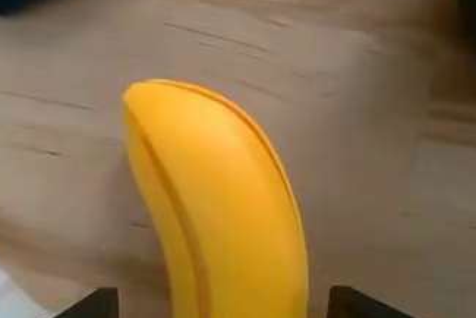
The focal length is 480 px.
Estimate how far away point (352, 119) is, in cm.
13.6
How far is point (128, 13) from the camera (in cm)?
14.0
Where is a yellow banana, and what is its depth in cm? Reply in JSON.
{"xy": [223, 260], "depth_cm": 10.8}
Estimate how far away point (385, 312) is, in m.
0.089
